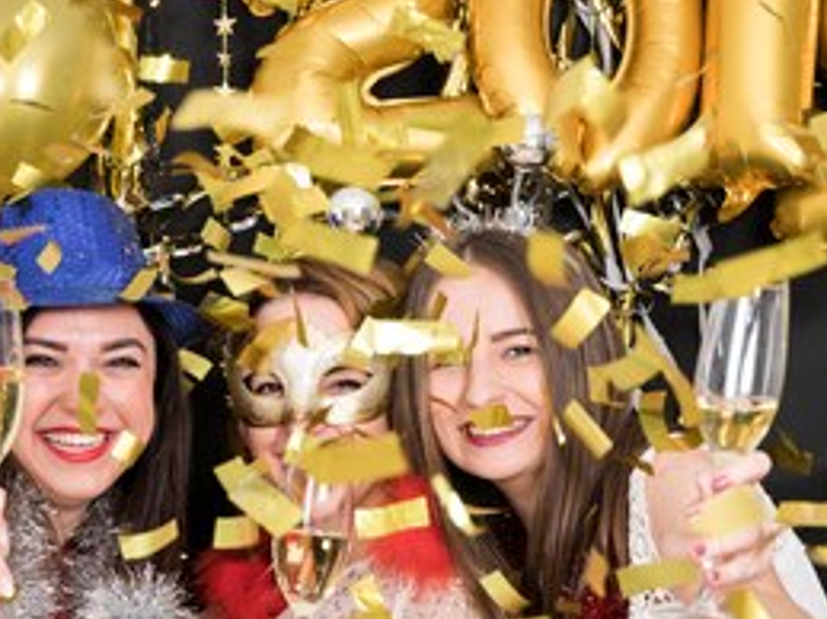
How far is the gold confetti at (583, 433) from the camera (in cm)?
199.0
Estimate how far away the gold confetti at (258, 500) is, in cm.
176.4
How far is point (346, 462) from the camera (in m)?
1.602
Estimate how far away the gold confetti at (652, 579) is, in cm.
184.5
